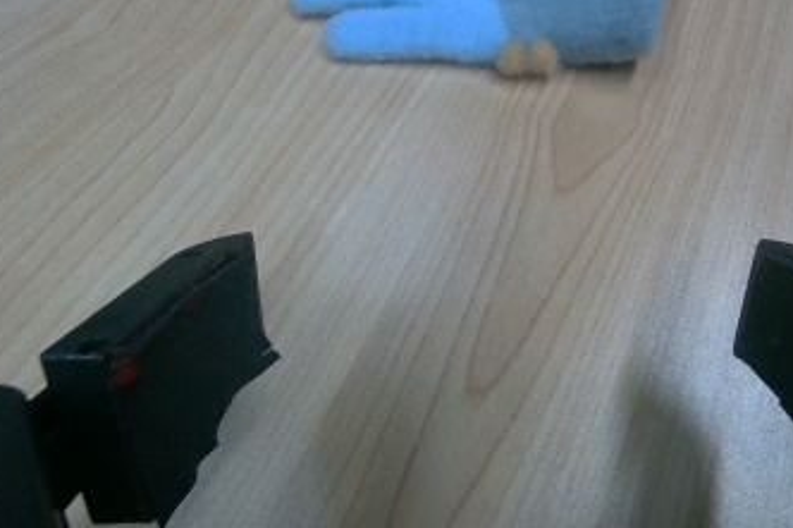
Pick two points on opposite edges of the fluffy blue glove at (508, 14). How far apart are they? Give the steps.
True size ≈ 12.2 cm
Edge pixels: (299, 14), (660, 14)
Size in pixels = 660 - 299 = 361 px
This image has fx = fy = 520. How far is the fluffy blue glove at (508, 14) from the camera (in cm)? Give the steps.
Depth = focal length · true size / size in pixels = 520 · 12.2 / 361 = 17.6 cm
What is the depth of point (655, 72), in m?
0.16
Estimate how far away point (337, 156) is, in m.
0.15
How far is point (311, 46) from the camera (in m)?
0.18
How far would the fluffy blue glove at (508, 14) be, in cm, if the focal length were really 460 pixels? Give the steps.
Depth = focal length · true size / size in pixels = 460 · 12.2 / 361 = 15.5 cm
